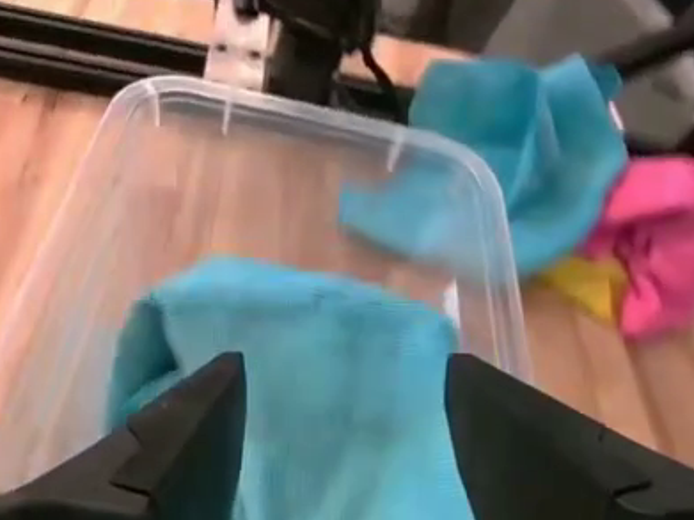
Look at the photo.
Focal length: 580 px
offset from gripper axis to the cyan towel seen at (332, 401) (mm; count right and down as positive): 3, 67
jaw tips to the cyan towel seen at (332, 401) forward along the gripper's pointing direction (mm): 103
